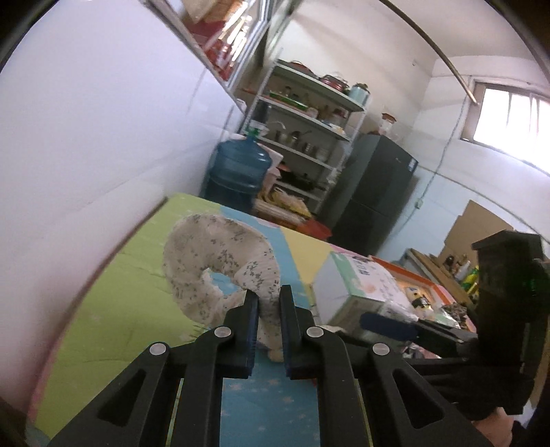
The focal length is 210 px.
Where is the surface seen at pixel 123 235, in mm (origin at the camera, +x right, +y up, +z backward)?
(-204, 0, -243)

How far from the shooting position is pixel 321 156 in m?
2.169

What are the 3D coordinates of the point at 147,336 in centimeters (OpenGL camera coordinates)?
(-10.5, -8.6, -14.3)

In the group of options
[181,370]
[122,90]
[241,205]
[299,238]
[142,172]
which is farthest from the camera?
[241,205]

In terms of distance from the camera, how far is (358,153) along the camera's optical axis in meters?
2.008

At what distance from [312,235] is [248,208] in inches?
19.17

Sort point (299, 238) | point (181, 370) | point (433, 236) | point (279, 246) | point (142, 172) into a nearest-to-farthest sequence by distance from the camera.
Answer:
point (181, 370), point (142, 172), point (279, 246), point (299, 238), point (433, 236)

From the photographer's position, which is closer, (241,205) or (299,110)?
(241,205)

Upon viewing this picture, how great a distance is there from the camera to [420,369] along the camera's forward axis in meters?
0.080

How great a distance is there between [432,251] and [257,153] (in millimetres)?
1797

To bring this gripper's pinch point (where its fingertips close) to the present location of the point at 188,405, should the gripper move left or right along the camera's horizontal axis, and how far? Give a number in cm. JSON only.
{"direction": "left", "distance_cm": 2.3}

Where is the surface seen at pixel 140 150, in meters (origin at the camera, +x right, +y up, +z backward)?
(-0.164, 0.107, -0.214)

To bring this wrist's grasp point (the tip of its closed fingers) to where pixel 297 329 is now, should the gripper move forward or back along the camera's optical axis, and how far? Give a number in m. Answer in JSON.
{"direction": "back", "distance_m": 0.048}

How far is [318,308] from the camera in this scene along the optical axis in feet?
0.860

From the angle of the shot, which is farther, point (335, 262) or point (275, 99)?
point (275, 99)

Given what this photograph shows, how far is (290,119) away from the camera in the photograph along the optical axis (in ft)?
6.545

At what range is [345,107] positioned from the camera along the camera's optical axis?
192.6 cm

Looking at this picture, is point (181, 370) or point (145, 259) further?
point (145, 259)

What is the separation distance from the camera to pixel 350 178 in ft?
6.716

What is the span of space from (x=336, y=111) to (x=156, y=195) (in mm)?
2255

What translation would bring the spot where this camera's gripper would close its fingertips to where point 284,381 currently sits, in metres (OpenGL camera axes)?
(0.013, -0.097, -0.028)

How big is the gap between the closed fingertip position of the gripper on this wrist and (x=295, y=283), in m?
0.176

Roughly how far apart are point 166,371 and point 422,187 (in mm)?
2544

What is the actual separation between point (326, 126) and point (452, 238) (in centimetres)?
158.8

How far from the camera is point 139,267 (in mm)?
203

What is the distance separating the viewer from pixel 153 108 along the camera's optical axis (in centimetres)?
19.8

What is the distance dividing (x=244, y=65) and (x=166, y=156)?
98.6 centimetres
